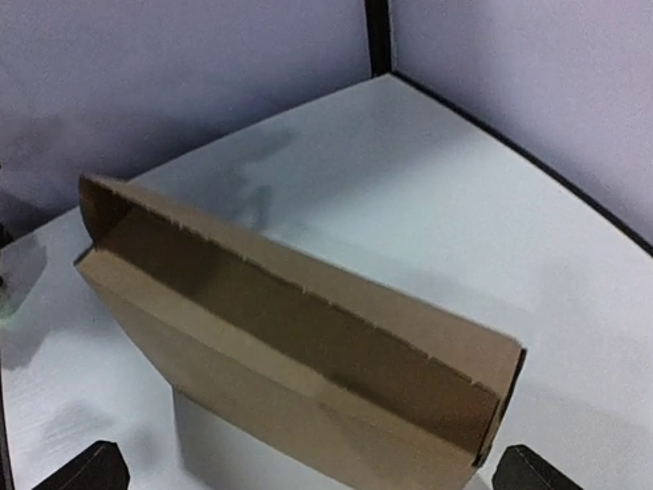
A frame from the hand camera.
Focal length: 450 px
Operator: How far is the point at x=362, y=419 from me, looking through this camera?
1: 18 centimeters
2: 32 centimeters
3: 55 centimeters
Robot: 1
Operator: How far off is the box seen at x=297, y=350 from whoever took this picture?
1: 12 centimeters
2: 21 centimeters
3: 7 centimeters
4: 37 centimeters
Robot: 2
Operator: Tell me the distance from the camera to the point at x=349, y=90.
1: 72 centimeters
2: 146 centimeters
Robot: 1
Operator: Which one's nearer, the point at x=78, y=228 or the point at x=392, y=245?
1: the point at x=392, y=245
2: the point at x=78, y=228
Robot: 1
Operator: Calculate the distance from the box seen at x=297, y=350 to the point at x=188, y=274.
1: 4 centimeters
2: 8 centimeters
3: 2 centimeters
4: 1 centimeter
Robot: 2
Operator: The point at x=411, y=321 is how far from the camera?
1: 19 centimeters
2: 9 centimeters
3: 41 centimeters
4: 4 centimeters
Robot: 1
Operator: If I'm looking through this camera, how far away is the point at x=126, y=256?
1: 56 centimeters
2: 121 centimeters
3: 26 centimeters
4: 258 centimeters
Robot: 3
